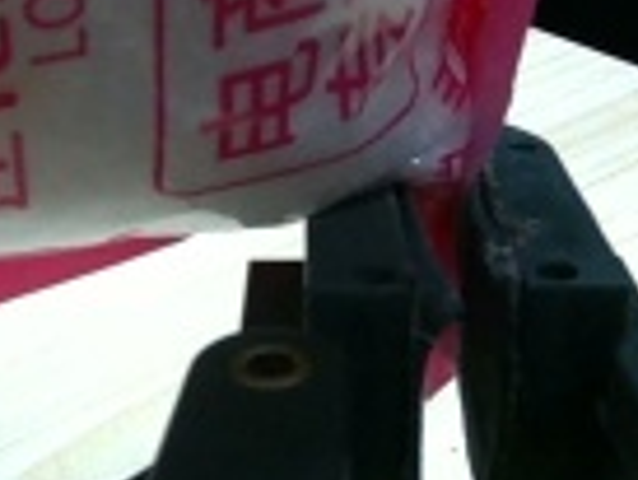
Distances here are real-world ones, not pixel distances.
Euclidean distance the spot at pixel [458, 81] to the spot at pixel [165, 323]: 17.3 centimetres.
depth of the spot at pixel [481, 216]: 8.8 centimetres.
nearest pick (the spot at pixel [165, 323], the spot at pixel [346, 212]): The spot at pixel [346, 212].
